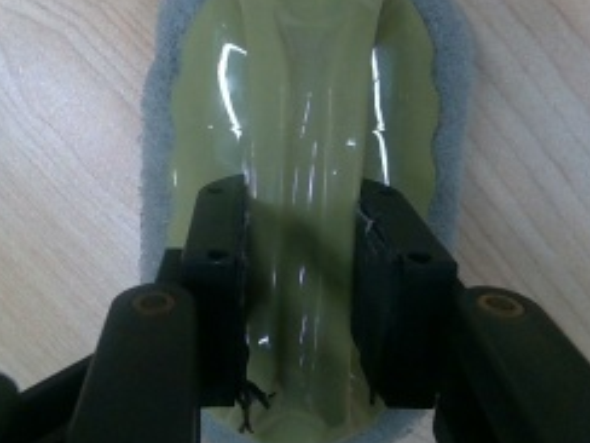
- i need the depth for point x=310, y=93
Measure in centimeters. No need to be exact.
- ~9 centimeters
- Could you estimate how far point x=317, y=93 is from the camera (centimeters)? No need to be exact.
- ~9 centimeters
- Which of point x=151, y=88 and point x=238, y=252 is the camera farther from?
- point x=151, y=88
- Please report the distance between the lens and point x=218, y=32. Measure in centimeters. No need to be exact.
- ~10 centimeters
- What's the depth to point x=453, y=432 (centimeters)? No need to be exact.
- ~7 centimeters
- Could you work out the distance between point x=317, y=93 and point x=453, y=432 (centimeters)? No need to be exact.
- ~6 centimeters
